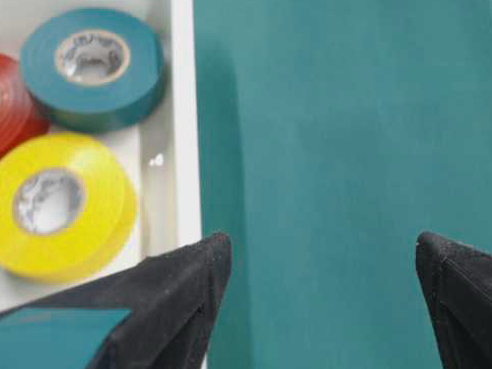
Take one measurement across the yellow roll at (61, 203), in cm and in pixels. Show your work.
Physical span ≈ 7.4 cm
Endpoints: (61, 133), (61, 282)
Span in pixels = 282 − 133 = 149 px
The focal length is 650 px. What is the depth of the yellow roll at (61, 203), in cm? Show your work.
Distance from the camera = focal length × physical span ÷ span in pixels = 650 × 7.4 ÷ 149 = 32.3 cm
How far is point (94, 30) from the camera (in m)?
0.33
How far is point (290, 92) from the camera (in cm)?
34.0
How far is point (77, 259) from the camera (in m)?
0.29
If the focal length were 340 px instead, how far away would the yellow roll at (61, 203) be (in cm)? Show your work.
Distance from the camera = focal length × physical span ÷ span in pixels = 340 × 7.4 ÷ 149 = 16.9 cm
